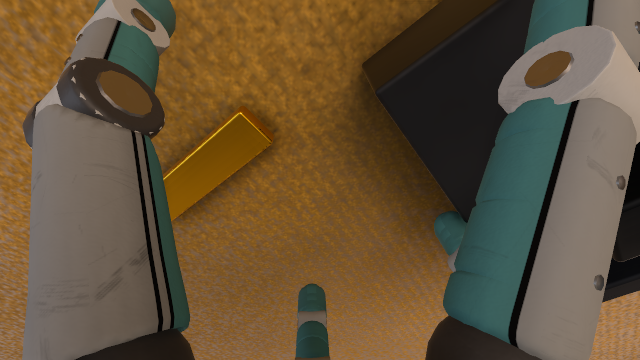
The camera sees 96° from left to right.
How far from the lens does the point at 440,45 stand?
0.325ft

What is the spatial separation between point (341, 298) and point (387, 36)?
21.2cm

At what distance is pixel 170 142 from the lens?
16.3 cm

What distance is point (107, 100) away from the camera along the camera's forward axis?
53 millimetres

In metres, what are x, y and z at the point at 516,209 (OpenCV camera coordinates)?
(0.029, 0.004, 0.043)

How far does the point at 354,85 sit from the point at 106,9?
102mm

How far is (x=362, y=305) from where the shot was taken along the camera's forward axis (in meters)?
0.27

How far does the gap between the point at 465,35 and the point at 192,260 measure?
0.22 meters

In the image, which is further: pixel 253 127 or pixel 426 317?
pixel 426 317

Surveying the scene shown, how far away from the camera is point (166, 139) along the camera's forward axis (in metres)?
0.16

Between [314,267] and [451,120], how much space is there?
6.28 inches

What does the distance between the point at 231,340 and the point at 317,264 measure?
0.15 m

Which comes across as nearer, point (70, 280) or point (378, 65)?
point (70, 280)

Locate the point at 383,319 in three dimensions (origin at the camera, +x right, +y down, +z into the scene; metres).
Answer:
(0.061, 0.135, 0.281)

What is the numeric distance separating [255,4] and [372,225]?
0.15 m

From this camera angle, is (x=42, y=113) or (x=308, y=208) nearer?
(x=42, y=113)

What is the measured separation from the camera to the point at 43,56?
0.14 m

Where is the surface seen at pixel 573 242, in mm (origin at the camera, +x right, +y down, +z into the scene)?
(34, 8, 39)

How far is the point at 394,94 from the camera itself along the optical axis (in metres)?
0.11

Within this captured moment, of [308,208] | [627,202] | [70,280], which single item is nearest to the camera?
[70,280]

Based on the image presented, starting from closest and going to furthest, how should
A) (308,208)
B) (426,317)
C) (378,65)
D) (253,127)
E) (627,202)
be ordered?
(627,202), (378,65), (253,127), (308,208), (426,317)

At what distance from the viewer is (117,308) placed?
0.04 metres

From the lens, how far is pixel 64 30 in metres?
0.13
